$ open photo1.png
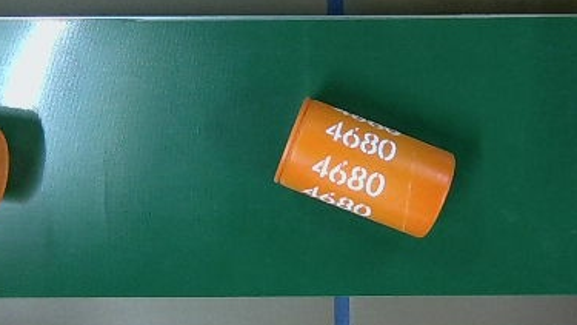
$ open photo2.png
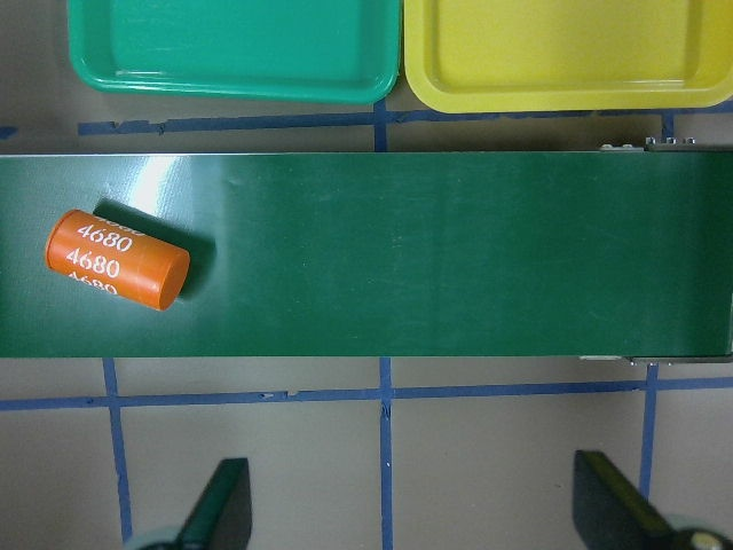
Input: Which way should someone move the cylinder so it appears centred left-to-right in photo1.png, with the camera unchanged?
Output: Left
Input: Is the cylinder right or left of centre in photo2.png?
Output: Left
